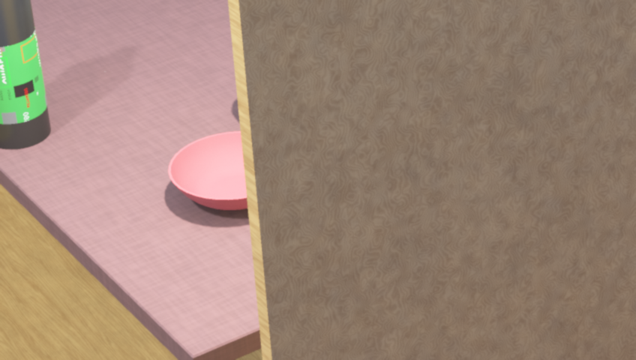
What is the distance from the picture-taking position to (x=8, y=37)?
2.425m

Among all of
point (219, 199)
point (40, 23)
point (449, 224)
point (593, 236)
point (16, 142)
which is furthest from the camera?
point (40, 23)

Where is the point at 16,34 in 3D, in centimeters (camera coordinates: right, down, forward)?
(-39.4, -18.9, 242.8)

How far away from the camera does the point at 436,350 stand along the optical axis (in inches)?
78.81

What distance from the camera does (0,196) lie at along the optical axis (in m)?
3.901

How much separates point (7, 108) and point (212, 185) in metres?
0.307

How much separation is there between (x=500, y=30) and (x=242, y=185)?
0.621 metres

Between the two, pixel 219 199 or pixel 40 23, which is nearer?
pixel 219 199

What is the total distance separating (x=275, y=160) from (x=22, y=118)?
809 mm

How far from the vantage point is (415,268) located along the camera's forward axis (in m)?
1.931

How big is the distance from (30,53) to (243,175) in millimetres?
329

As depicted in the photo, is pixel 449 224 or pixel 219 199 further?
pixel 219 199

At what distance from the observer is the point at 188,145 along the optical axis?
2406mm

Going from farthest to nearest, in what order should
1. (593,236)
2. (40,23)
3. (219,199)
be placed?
1. (40,23)
2. (219,199)
3. (593,236)

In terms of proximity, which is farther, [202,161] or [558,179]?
[202,161]

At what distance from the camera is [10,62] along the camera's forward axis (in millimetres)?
2443

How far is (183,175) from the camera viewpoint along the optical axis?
2381 mm

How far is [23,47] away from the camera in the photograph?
8.018 ft

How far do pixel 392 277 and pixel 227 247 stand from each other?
0.404 m

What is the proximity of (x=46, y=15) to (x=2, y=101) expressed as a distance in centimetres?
41.1

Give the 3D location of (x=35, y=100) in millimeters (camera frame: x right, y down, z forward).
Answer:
(-378, -107, 2490)

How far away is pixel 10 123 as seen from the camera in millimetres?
2488

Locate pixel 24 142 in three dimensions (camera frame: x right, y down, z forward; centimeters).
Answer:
(-39.5, -5.1, 250.7)
